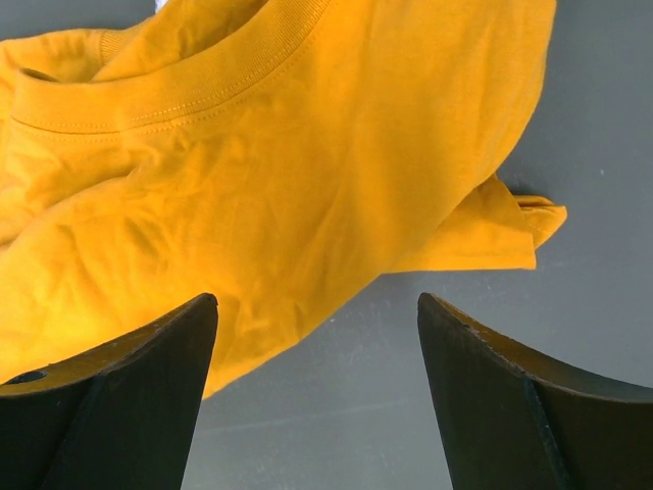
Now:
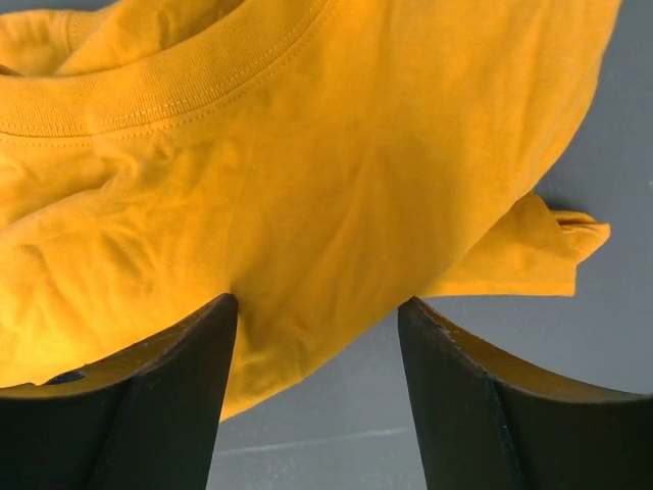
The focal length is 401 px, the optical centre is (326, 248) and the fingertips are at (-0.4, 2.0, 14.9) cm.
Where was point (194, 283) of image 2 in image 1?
[204, 260]
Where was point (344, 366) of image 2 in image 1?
[337, 343]
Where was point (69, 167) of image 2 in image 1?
[99, 160]
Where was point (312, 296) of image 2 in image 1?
[306, 268]
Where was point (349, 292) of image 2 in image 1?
[339, 264]
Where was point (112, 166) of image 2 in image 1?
[137, 158]
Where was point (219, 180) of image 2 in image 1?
[227, 170]
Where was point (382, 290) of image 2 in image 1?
[365, 261]
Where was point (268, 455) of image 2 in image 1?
[268, 430]
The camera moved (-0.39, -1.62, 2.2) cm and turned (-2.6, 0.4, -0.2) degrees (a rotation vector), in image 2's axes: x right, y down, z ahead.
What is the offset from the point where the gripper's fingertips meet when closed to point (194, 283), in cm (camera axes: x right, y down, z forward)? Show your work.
Same point in image 1: (204, 260)
Lens distortion: small
Corrected for the turn = (204, 260) rotated by (2.6, -0.4, 0.2) degrees = (201, 241)
Disparity in y = 241 - 283 = -42 px
Pixels from centre = 241 - 248 = -7 px
Depth = (focal length * move down - pixels from centre * move ahead) / disparity = (401 * (-1.62) - (-7) * 2.2) / (-42) = (-649.62 - (-15.4)) / (-42) = -634.22 / (-42) = 15.1 cm
Right of the camera = (x - centre x) * depth / focal length = (194 - 326) * 15.1 / 401 = -5.0 cm
Down from the camera = (y - centre y) * depth / focal length = (283 - 248) * 15.1 / 401 = 1.3 cm
From the fingertips = (right, down, depth) - fingertips = (-5.0, 1.3, 15.1) - (-0.4, 2.0, 14.9) = (-4.6, -0.7, 0.2) cm
Between the fingers? maybe
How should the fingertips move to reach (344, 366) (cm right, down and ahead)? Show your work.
Same point in image 1: (337, 343)
Lens distortion: small
Corrected for the turn = (337, 343) rotated by (2.6, -0.4, 0.2) degrees = (334, 324)
Disparity in y = 324 - 366 = -42 px
Pixels from centre = 324 - 248 = 76 px
Depth = (focal length * move down - pixels from centre * move ahead) / disparity = (401 * (-1.62) - 76 * 2.2) / (-42) = (-649.62 - 167.2) / (-42) = -816.82 / (-42) = 19.4 cm
Right of the camera = (x - centre x) * depth / focal length = (344 - 326) * 19.4 / 401 = 0.9 cm
Down from the camera = (y - centre y) * depth / focal length = (366 - 248) * 19.4 / 401 = 5.7 cm
From the fingertips = (right, down, depth) - fingertips = (0.9, 5.7, 19.4) - (-0.4, 2.0, 14.9) = (1.3, 3.7, 4.5) cm
Between the fingers? no
